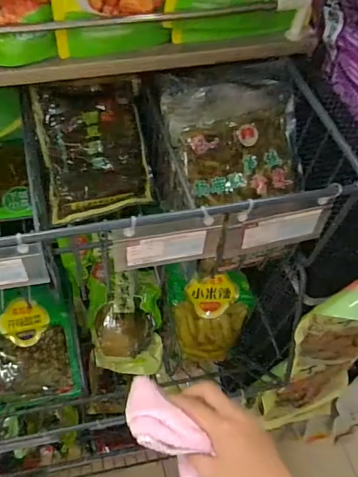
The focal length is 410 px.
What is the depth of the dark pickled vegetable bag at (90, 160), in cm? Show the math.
Edges: (79, 81), (103, 216)
True size ≈ 17.1 cm
Apparent size = √((103 - 79)² + (216 - 81)²) = 137 px
Distance from the camera = focal length · true size / apparent size = 410 · 17.1 / 137 = 51.2 cm
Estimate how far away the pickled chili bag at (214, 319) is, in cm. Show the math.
Edges: (190, 265), (190, 361)
True size ≈ 16.3 cm
Apparent size = 361 - 265 = 96 px
Distance from the camera = focal length · true size / apparent size = 410 · 16.3 / 96 = 69.6 cm
